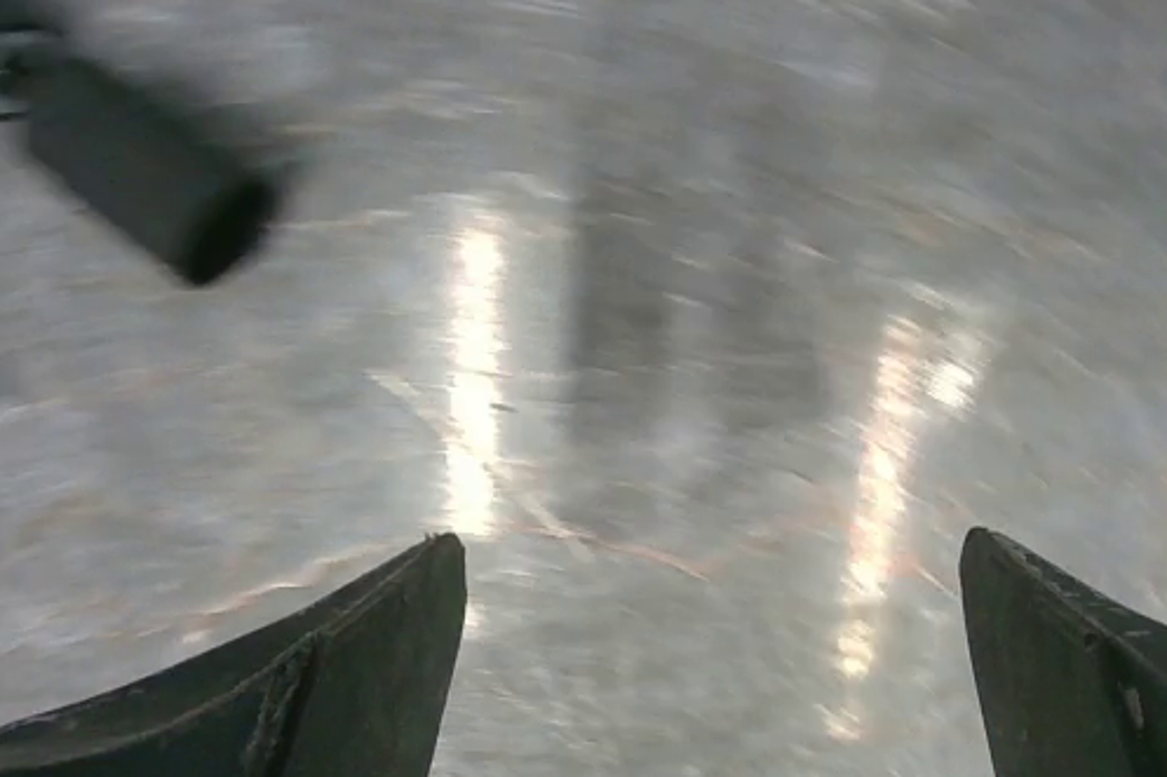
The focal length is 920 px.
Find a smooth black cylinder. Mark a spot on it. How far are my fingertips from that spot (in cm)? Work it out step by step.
Where the fingertips would meet: at (712, 559), depth ≈ 14.9 cm
Smooth black cylinder: at (127, 153), depth ≈ 18.5 cm
Forward = object depth - fingertip depth = 18.5 - 14.9 = 3.6 cm
Right of the fingertips ≈ -11.9 cm
Down from the fingertips ≈ -7.8 cm
Straight-line distance = sqrt(forward^2 + right^2 + down^2) = sqrt(3.6^2 + (-11.9)^2 + (-7.8)^2) = 14.7 cm
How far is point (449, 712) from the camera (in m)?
0.239
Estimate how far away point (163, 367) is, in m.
0.210
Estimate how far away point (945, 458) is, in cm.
22.4
